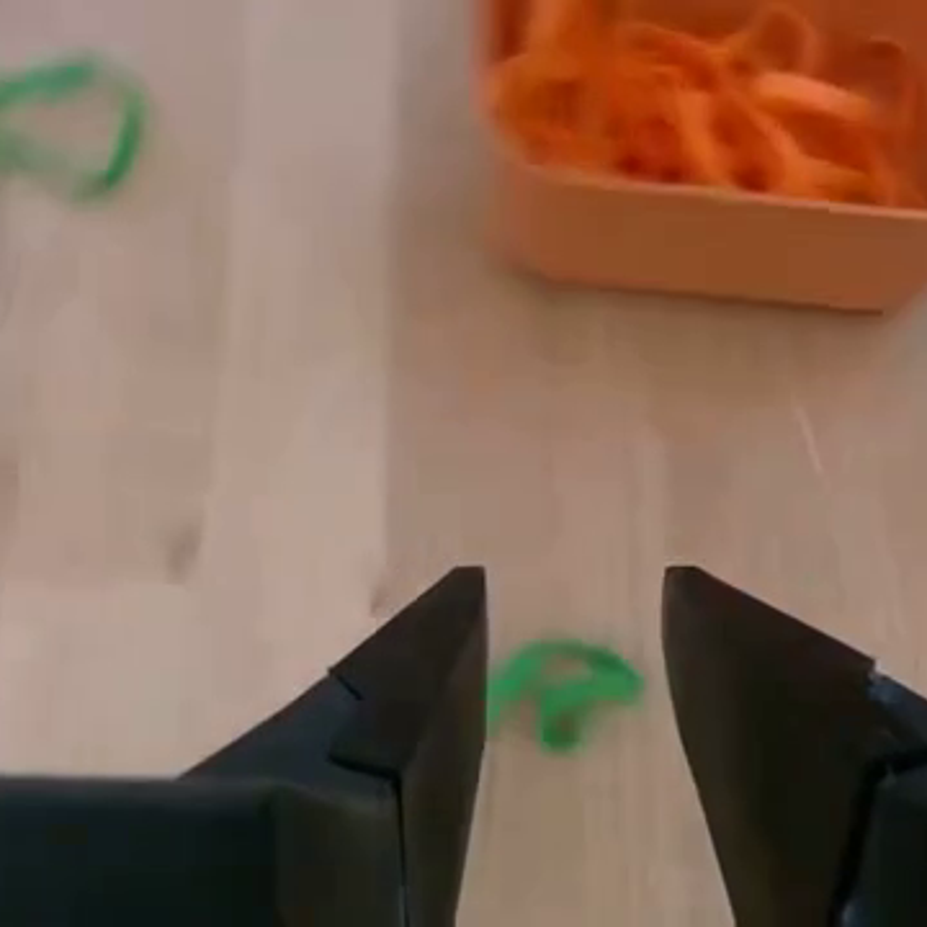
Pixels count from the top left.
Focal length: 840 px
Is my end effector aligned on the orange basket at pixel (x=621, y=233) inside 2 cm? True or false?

False

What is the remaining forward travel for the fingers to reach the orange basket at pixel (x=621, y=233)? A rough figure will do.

5 in

